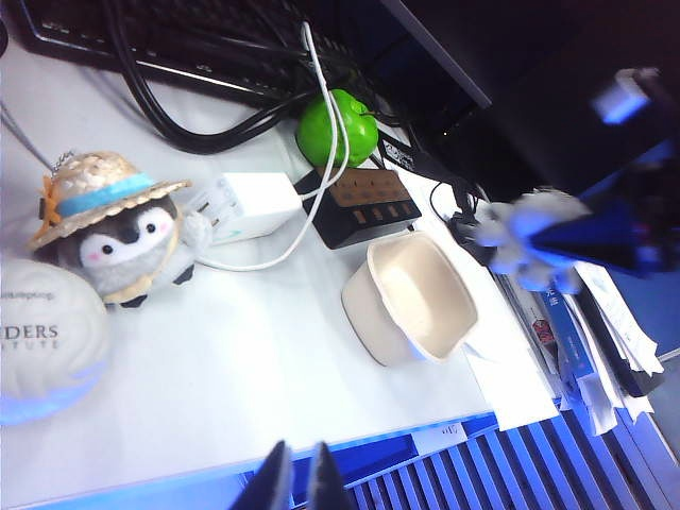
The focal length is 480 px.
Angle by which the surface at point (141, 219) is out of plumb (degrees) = 55
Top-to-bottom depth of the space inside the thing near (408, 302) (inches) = 1.9
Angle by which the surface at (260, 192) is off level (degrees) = 3
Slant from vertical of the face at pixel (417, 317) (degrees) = 88
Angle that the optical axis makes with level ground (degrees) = 29
